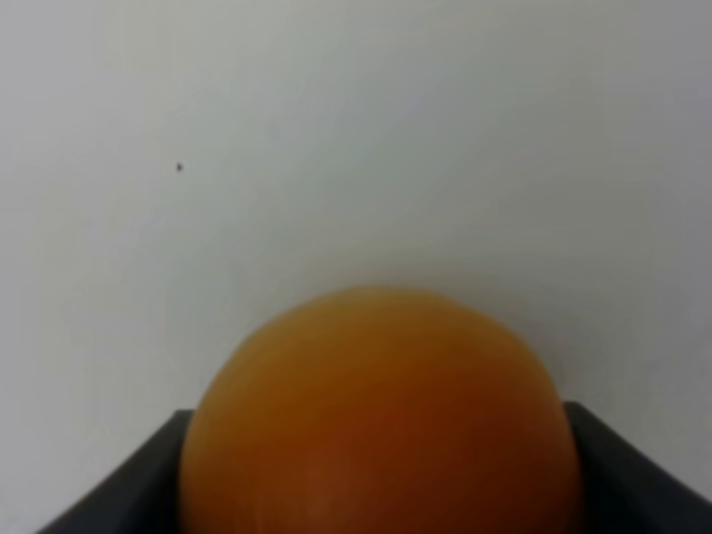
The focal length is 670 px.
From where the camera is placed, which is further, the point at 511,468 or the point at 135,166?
the point at 135,166

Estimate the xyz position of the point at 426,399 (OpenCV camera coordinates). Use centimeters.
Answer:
(0.9, 1.7, 8.7)

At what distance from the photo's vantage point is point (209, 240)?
0.137 m

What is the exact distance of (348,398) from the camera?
0.286 ft

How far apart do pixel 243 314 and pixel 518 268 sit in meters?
0.058

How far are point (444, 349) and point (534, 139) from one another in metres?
0.053

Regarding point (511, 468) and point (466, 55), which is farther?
point (466, 55)

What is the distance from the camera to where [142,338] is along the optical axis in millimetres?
145

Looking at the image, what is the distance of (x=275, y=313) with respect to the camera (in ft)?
0.463

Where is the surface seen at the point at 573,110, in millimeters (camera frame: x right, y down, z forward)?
(40, -30, 124)

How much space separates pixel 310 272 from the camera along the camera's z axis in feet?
0.451

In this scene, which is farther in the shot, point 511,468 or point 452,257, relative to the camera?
point 452,257

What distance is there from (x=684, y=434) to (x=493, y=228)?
6.3cm

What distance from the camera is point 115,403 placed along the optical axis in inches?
5.90

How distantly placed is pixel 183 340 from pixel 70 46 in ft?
0.202

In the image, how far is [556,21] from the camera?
119 millimetres

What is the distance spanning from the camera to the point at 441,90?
125 mm

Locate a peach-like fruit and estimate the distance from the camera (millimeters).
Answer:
(378, 423), 85 millimeters
